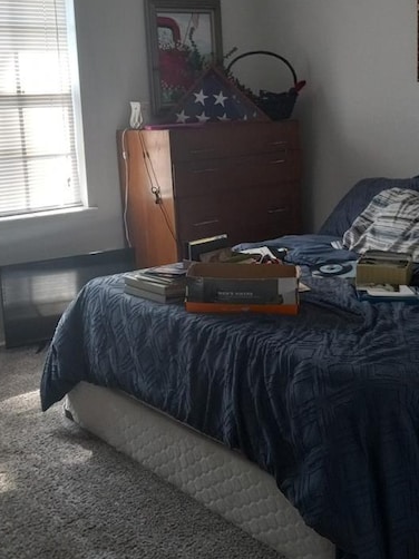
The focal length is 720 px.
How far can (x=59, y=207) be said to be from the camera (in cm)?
420

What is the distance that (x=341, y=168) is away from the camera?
456 centimetres

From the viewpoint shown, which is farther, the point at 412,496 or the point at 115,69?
the point at 115,69

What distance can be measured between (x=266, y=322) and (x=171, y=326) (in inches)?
13.0

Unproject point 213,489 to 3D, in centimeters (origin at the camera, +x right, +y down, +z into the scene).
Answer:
(1, 66, 230)

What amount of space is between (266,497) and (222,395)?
0.31 meters

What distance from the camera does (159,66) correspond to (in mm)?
4354

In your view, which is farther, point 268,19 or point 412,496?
point 268,19

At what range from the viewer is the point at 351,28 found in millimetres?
4292

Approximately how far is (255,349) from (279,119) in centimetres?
267

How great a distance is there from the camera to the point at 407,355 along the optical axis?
77.9 inches

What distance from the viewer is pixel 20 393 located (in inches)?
131

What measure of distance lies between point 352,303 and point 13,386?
1.76 meters

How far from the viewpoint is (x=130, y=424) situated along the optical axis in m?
2.64

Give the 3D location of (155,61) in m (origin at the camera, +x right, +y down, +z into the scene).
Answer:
(-0.33, -1.32, 4.32)

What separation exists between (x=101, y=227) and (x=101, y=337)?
5.61 ft

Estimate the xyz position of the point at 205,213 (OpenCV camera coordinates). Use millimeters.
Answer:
(-22, -374, 4045)

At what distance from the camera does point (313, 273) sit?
2.92 metres

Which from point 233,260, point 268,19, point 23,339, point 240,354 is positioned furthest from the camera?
point 268,19

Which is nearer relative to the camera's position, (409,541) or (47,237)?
(409,541)

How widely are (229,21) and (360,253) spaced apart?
222cm

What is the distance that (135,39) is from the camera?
425 cm

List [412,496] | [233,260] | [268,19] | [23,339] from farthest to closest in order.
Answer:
[268,19], [23,339], [233,260], [412,496]
